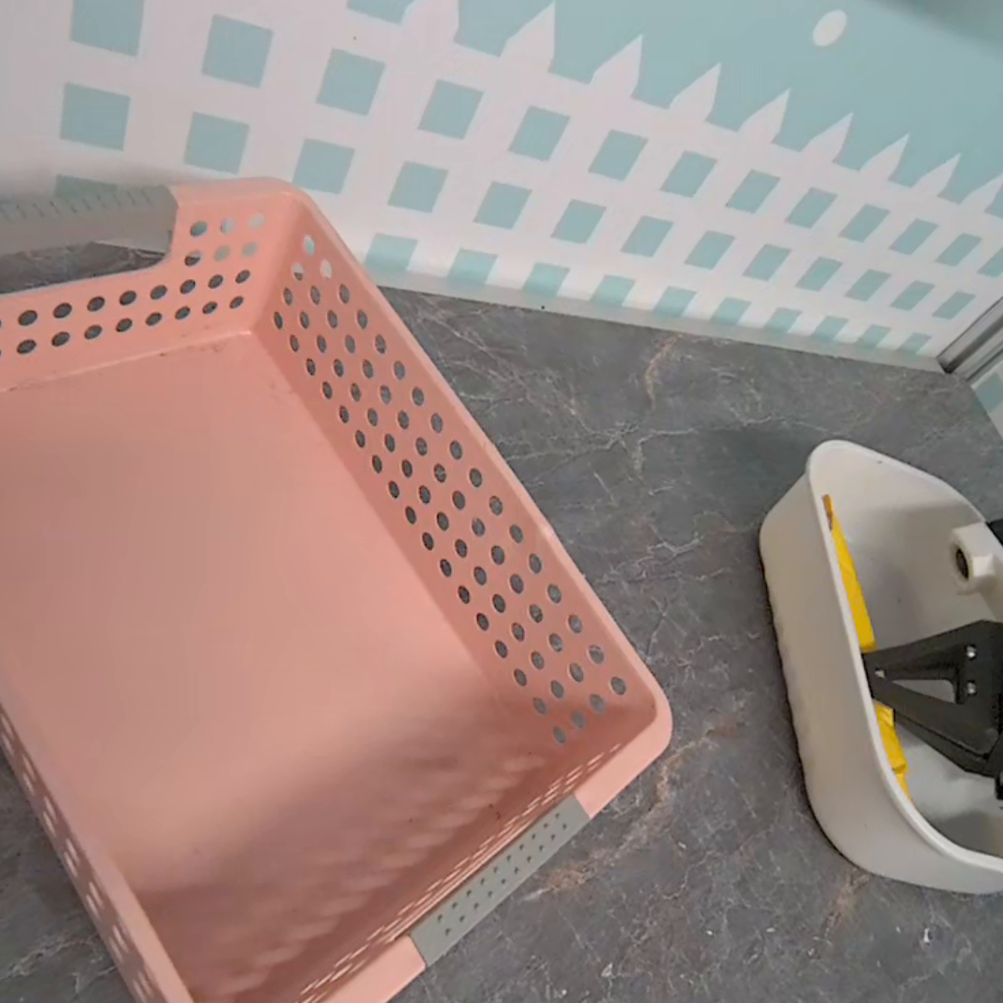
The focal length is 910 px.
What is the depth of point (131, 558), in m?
0.386
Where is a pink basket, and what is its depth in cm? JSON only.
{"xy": [303, 672], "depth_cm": 39.4}
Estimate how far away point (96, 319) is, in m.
0.404
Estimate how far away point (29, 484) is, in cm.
38.1
